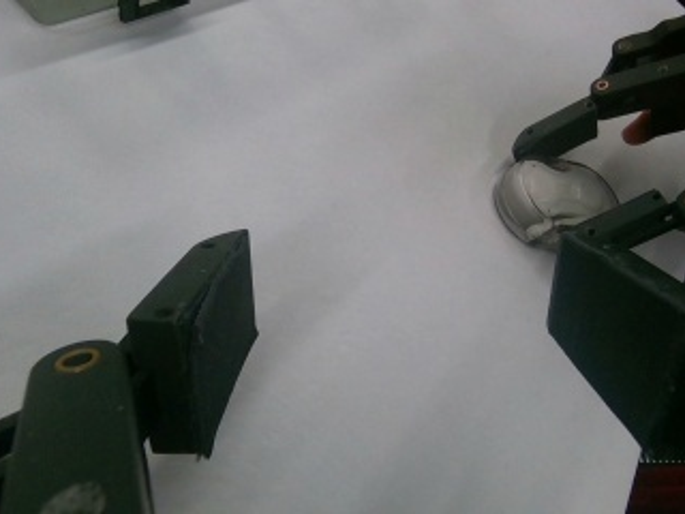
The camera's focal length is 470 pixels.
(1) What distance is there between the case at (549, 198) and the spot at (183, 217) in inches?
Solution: 5.9 in
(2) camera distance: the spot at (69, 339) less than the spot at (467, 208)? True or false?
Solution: True
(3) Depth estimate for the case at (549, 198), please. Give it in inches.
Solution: 7.9 in
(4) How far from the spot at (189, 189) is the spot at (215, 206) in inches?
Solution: 0.4 in
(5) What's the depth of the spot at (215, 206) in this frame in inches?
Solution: 6.0 in
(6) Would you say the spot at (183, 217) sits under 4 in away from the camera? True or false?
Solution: False
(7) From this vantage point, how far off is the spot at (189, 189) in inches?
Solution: 6.0 in
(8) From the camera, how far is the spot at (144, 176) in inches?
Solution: 5.8 in
